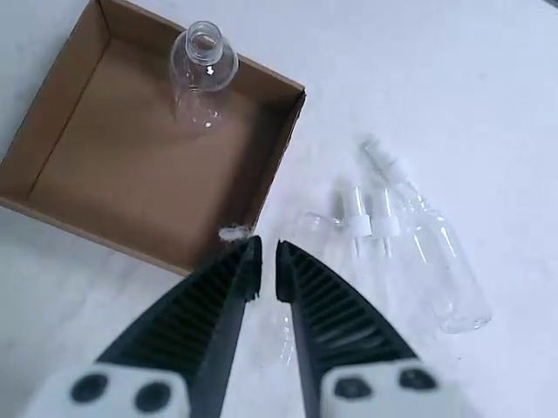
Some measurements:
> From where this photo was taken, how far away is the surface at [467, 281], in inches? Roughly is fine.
Estimated at 14 inches.
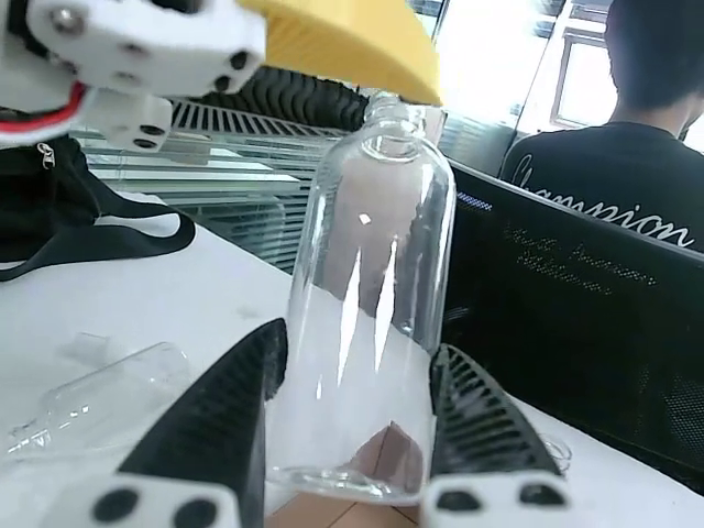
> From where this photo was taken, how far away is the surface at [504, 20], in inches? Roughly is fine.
Estimated at 77 inches.
